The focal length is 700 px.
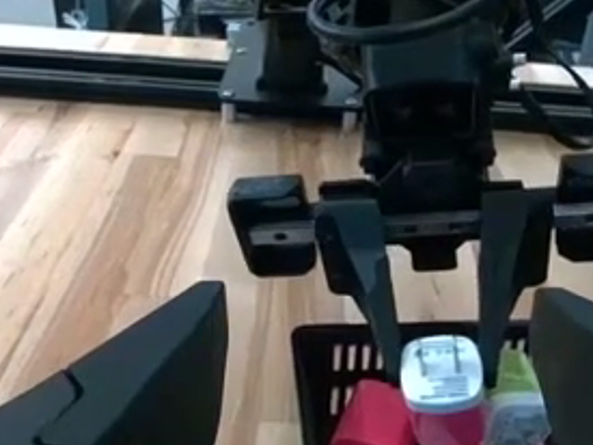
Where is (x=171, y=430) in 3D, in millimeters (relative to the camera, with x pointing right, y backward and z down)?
(-14, -78, 23)

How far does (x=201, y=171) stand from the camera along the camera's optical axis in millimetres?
562

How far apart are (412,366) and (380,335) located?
0.074 feet

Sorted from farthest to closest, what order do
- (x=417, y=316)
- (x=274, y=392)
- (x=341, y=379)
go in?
(x=417, y=316), (x=274, y=392), (x=341, y=379)

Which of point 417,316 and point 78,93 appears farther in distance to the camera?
point 78,93

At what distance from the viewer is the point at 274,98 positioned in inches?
25.04

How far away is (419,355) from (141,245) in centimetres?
25.8

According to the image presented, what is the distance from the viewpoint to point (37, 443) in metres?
0.062

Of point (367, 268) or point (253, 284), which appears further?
point (253, 284)

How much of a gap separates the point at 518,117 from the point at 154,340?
2.036 feet

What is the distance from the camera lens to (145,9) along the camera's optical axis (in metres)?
2.226

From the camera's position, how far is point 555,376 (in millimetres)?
97

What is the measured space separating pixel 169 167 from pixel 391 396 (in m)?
0.311

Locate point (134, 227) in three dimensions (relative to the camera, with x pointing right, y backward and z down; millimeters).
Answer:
(-112, -492, 4)

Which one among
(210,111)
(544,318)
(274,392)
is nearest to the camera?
(544,318)

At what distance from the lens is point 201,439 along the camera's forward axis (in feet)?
0.298

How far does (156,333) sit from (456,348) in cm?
19.9

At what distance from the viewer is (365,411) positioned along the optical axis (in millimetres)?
313

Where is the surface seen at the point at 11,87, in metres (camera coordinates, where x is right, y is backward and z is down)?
(-0.267, -0.660, -0.127)

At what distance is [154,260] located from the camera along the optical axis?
46.2cm

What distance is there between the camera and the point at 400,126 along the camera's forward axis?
1.005 ft

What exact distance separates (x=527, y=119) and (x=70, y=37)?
0.508 metres

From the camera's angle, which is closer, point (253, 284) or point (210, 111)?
point (253, 284)
